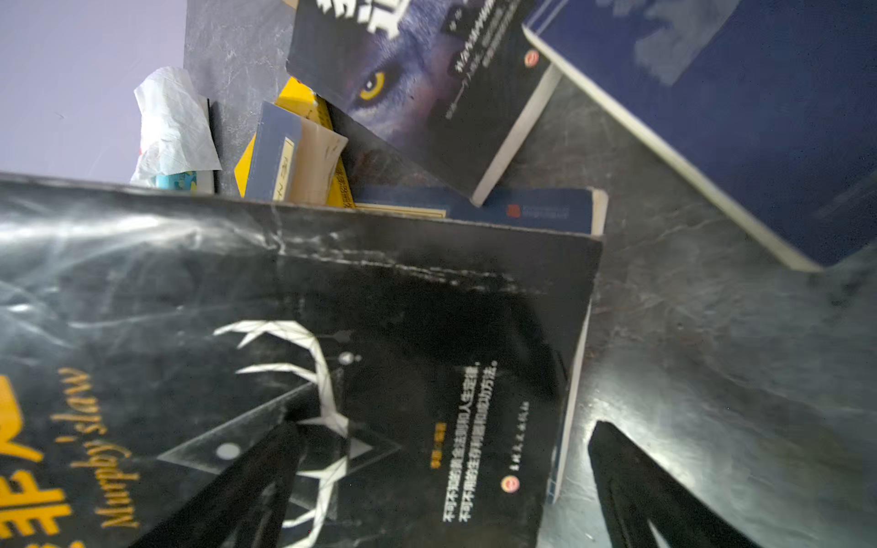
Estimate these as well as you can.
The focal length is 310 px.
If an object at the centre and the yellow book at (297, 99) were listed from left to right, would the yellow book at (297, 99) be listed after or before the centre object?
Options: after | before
before
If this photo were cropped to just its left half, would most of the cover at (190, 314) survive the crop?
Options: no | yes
yes
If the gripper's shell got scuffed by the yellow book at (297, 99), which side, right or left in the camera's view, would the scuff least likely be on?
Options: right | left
right
